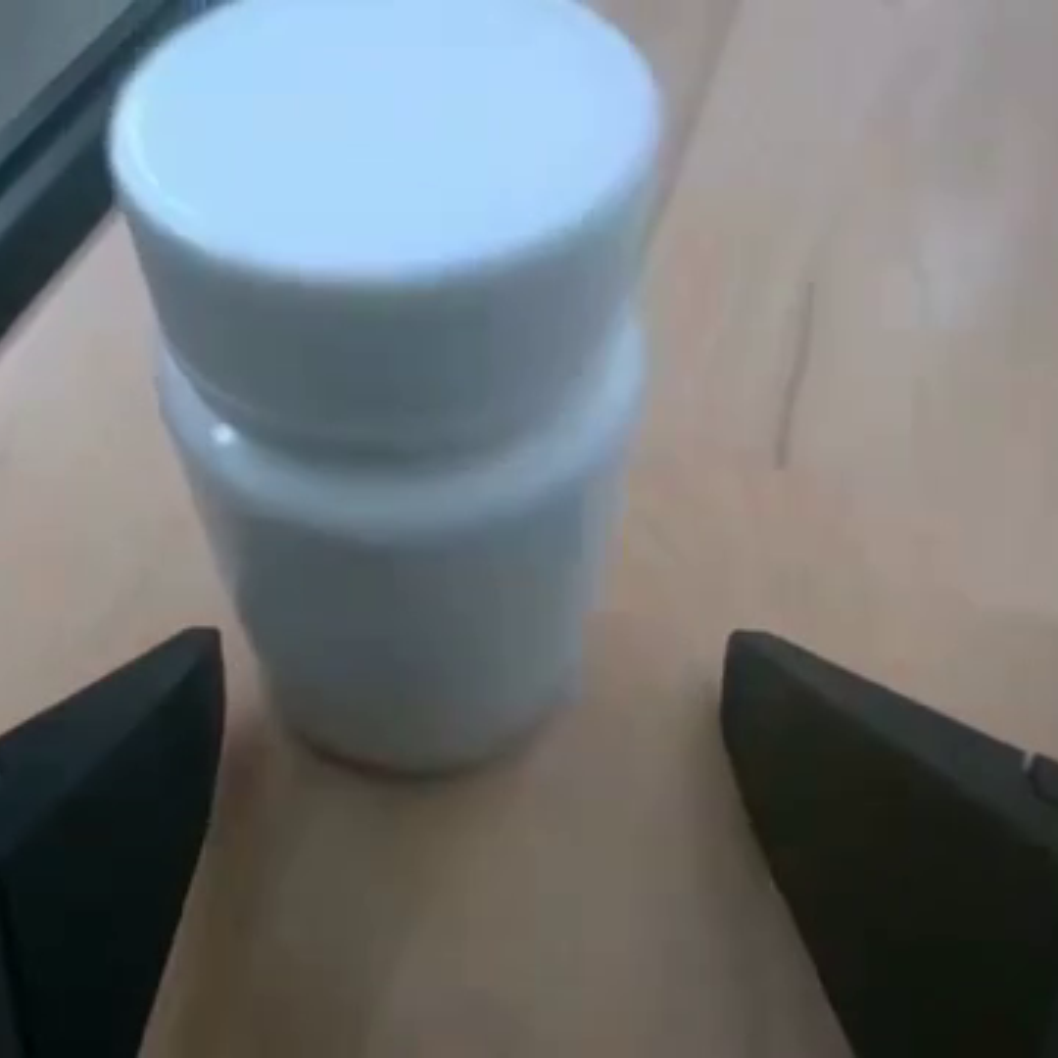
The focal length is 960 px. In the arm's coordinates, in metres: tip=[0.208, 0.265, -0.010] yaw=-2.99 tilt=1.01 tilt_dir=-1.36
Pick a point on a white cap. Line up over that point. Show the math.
White cap: pixel (383, 151)
Going straight down, the gripper lands at: (484, 689)
Gap right in the image: about -0.004 m
Gap up in the image: about 0.004 m
Image right, in the arm's axes = (cos(yaw), sin(yaw)) = (cos(-2.99), sin(-2.99)) = (-0.989, -0.151)
Image up, in the arm's axes = (-sin(yaw), cos(yaw)) = (0.151, -0.989)
Move = gap right * image right + gap up * image up = -0.004 * (-0.989, -0.151) + 0.004 * (0.151, -0.989) = (0.005, -0.003) m
Goal = tip + move = (0.208, 0.265) + (0.005, -0.003) = (0.213, 0.262) m
Length of the move = sqrt(0.005^2 + (-0.003)^2) = 0.006 m
Lined up to begin with (within 0.02 m)? 0.006 < 0.02, so yes
